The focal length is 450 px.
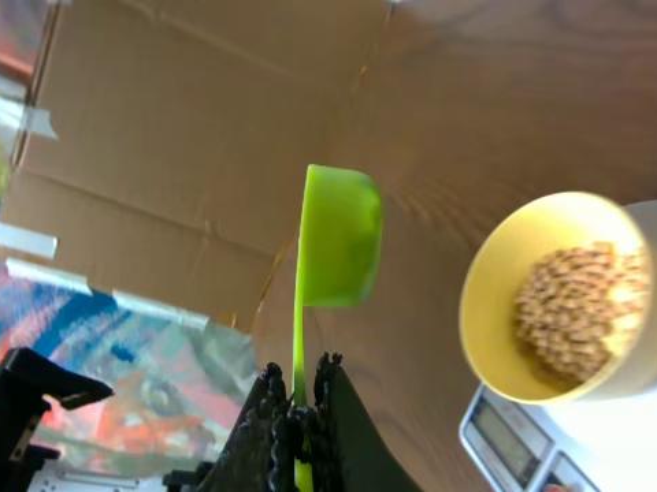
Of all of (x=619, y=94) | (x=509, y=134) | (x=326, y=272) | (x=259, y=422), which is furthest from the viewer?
(x=509, y=134)

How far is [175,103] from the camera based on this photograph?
0.87 meters

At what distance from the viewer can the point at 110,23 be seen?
0.80 metres

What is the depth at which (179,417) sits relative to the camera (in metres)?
1.14

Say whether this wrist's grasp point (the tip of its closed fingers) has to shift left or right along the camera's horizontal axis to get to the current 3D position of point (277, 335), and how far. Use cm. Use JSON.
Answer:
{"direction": "left", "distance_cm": 9.5}

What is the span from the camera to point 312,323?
2.407ft

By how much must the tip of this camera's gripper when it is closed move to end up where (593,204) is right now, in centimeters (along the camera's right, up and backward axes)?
(14.8, 5.6, -15.2)

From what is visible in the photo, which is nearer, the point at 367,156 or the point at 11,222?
the point at 367,156

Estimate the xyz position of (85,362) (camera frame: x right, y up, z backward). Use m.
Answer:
(-0.585, -0.282, -1.020)

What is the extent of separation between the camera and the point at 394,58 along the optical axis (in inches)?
31.85

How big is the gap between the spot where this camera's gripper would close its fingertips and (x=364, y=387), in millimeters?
462

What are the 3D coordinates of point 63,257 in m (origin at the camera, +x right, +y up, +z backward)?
(-0.582, -0.026, -0.926)

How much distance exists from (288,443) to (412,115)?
0.64 m

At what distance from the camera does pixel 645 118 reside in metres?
0.33

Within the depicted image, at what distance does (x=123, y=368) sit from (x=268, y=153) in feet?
2.07

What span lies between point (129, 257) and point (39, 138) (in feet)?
0.99

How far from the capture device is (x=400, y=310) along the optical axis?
519 millimetres

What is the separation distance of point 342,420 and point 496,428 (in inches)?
11.92

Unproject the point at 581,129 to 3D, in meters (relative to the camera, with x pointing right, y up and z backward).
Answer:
(0.203, 0.095, -0.376)

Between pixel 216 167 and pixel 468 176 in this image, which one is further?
pixel 216 167

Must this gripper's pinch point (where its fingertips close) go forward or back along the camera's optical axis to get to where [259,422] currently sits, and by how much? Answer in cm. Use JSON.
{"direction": "back", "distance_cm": 2.1}

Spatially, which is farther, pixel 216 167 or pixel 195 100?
pixel 216 167

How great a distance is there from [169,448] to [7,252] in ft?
2.14

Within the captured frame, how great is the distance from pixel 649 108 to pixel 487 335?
199 millimetres

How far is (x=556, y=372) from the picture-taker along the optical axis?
268 millimetres

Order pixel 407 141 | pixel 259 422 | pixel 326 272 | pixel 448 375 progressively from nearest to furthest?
1. pixel 259 422
2. pixel 326 272
3. pixel 448 375
4. pixel 407 141

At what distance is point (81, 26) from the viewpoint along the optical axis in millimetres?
787
